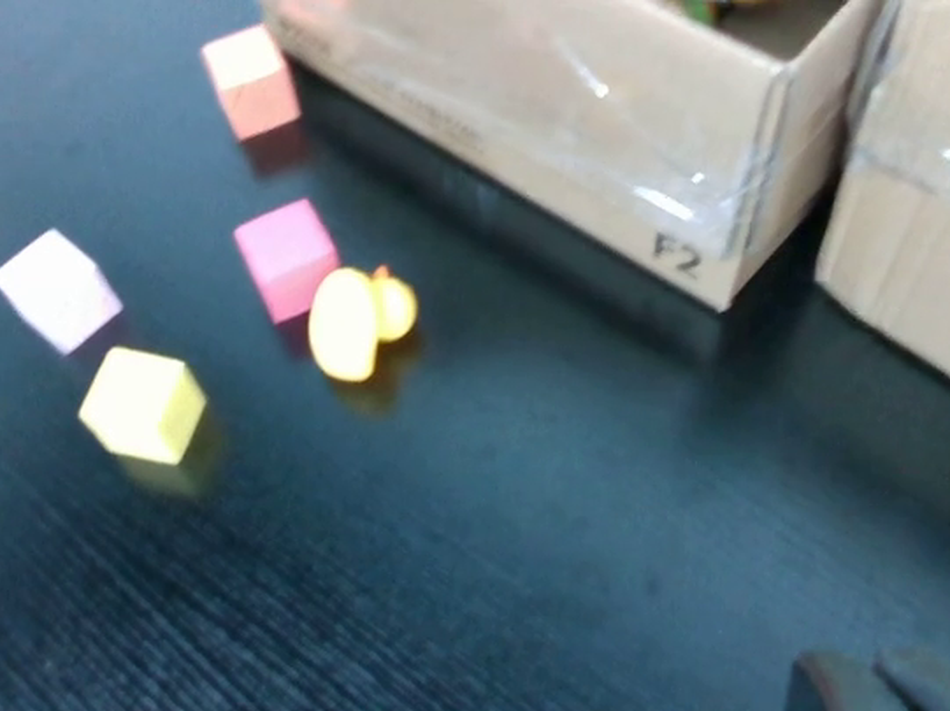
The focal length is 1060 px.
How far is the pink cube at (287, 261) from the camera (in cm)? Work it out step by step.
True size ≈ 4.0 cm
Opposite edges: (252, 278), (330, 241)
Size in pixels = √((330 - 252)² + (278 - 241)²) = 86 px
Distance = focal length × true size / size in pixels = 1060 × 4.0 / 86 = 49.3 cm
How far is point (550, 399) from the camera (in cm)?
47.5
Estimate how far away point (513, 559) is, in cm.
43.8
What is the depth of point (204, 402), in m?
0.490
